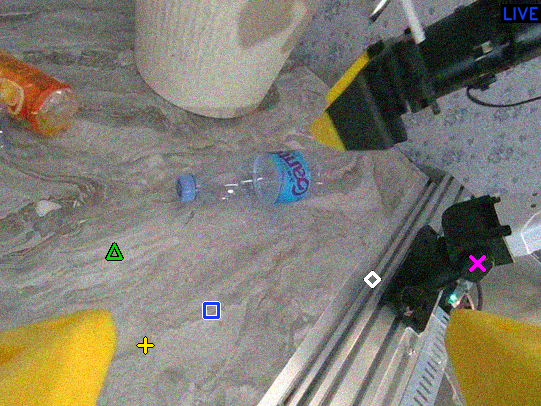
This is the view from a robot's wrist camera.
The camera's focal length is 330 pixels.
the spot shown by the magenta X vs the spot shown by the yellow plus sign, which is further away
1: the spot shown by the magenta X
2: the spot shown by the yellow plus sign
1

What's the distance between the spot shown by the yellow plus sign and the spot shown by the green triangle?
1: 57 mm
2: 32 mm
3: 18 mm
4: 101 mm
4

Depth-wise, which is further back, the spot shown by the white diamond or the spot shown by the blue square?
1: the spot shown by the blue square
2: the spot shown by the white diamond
2

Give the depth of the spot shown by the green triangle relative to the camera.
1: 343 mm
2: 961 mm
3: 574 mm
1

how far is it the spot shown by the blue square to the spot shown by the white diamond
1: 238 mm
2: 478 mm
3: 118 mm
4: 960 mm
1

